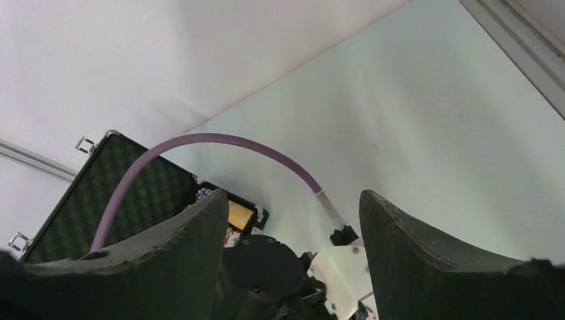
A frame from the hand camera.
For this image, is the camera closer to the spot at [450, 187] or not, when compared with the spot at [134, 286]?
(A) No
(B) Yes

A

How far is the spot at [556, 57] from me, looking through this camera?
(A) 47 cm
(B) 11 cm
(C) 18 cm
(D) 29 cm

A

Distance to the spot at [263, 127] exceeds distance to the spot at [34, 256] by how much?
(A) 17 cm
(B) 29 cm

A

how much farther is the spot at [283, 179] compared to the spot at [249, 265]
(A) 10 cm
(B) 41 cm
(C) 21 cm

B

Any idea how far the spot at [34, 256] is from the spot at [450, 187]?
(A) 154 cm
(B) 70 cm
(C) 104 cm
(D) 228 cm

B

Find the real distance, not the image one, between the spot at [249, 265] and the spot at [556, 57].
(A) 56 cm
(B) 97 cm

A

